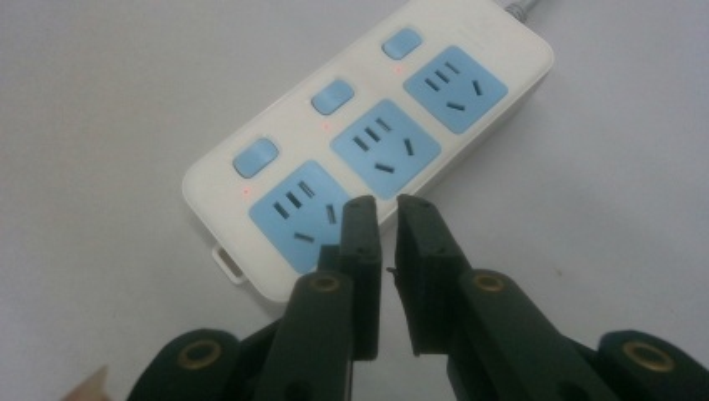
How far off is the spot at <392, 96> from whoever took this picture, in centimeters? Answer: 15.6
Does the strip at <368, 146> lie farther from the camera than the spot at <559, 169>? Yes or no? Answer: No.
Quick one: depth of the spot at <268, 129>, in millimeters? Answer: 152
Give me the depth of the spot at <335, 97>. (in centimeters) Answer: 15.6
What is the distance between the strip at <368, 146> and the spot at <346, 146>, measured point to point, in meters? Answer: 0.009
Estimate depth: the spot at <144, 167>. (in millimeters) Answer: 178
